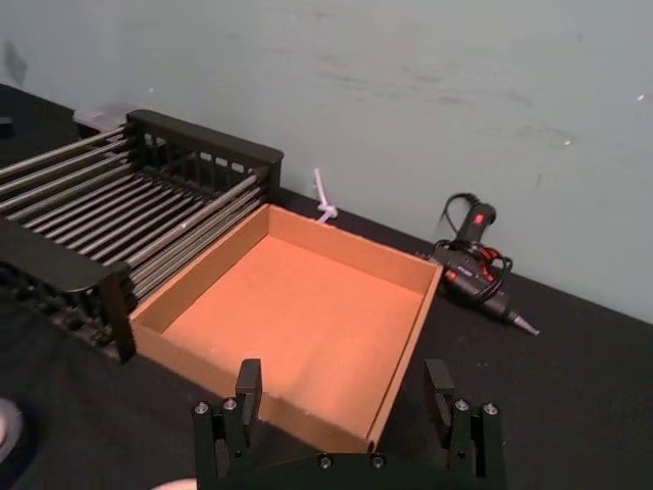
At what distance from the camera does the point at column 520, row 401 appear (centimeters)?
32 centimeters
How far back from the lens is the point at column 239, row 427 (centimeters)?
15 centimeters
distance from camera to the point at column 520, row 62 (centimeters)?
37 centimeters
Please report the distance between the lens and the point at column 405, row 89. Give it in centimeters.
43 centimeters
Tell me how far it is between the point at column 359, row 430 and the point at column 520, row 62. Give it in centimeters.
35 centimeters
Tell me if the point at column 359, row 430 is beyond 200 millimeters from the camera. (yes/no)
yes
